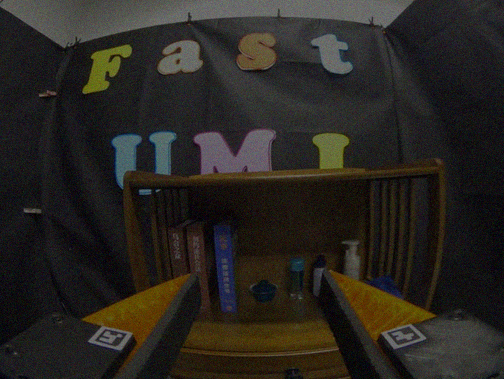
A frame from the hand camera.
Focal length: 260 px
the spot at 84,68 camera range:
46.2in
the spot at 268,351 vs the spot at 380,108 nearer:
the spot at 268,351
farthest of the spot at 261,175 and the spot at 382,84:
the spot at 382,84
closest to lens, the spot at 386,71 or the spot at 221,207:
the spot at 221,207
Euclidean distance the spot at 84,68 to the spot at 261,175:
60.7in
